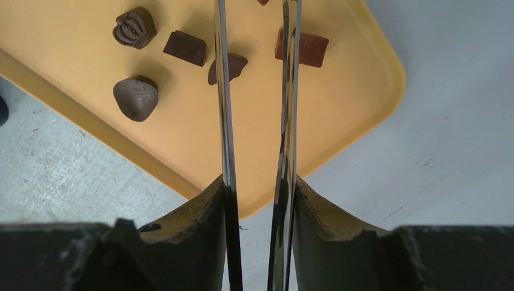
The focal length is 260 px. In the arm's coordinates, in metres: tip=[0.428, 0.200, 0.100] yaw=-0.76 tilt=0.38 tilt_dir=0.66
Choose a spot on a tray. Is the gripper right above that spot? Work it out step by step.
Tray: pixel (65, 60)
Where the gripper would land: (252, 115)
Offset right in the picture ≈ -0.139 m
Offset up in the picture ≈ 0.052 m
Picture right, in the arm's axes = (cos(yaw), sin(yaw)) = (cos(-0.76), sin(-0.76)) = (0.725, -0.689)
Picture up, in the arm's axes = (-sin(yaw), cos(yaw)) = (0.689, 0.725)
Move = offset right × picture right + offset up × picture up = -0.139 × (0.725, -0.689) + 0.052 × (0.689, 0.725) = (-0.065, 0.133) m
New position = tip + move = (0.428, 0.200) + (-0.065, 0.133) = (0.363, 0.333) m
Distance to move = √((-0.065)² + 0.133²) = 0.148 m
Lined up (within 0.02 m)? 0.148 ≥ 0.02, so no
